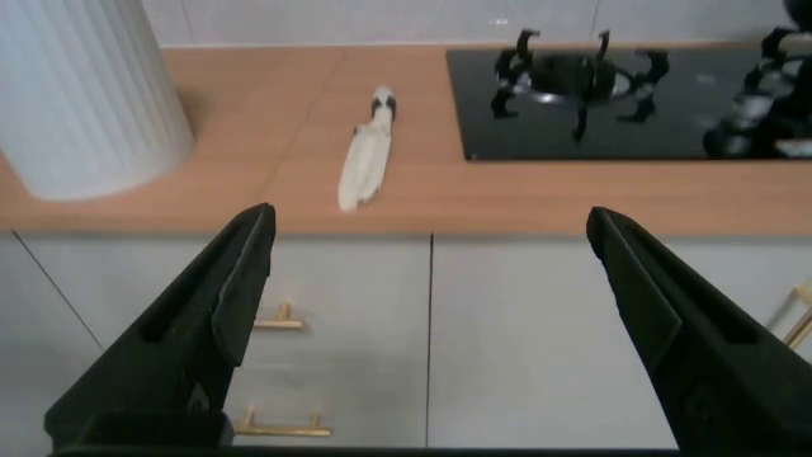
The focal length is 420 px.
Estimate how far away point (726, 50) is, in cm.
69.0
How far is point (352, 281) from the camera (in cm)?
43.7
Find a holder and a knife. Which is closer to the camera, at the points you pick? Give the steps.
Holder: at (83, 94), depth ≈ 34.1 cm
Knife: at (368, 150), depth ≈ 40.5 cm
Depths: 34.1 < 40.5
Answer: holder
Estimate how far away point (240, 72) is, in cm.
61.8
